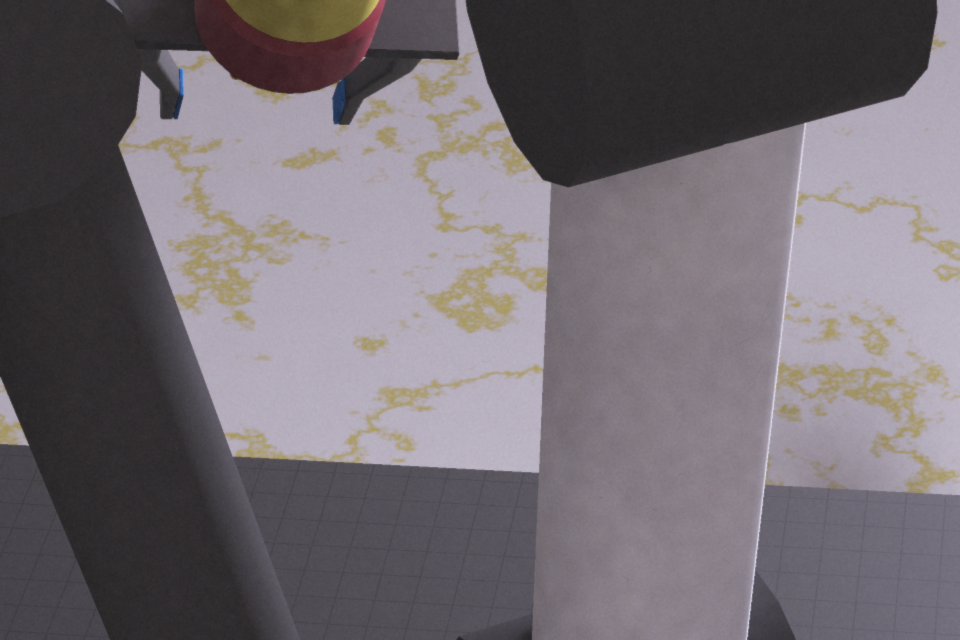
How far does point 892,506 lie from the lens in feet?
4.395

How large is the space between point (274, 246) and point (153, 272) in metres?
2.250

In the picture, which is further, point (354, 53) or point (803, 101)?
point (354, 53)

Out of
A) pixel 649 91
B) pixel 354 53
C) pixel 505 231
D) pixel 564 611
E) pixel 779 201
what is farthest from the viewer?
pixel 505 231

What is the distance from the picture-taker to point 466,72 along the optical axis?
11.019 feet

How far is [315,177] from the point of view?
3222mm

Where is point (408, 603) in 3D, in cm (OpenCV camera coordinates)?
(-2.7, 10.8, 130.9)

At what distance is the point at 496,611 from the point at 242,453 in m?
1.597

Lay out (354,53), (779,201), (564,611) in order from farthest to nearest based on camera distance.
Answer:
(354,53), (564,611), (779,201)

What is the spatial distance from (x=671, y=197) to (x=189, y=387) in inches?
6.37

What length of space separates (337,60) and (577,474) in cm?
30.3

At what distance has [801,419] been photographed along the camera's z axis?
2879 millimetres

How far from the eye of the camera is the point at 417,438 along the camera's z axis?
113.72 inches

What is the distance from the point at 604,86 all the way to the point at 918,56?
81mm

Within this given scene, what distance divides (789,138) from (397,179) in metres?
2.402

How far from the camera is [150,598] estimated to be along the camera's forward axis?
93.4 cm

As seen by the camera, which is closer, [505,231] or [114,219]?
[114,219]

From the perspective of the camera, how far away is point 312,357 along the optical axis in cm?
299.1

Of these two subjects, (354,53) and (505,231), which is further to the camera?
(505,231)

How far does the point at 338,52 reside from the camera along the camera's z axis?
1.156 metres

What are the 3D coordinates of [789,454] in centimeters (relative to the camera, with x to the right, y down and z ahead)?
(25.6, 11.1, 284.2)

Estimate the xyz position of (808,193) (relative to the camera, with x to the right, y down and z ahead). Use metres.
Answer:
(0.302, -0.116, 3.153)

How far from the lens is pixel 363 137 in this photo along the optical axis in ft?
10.741
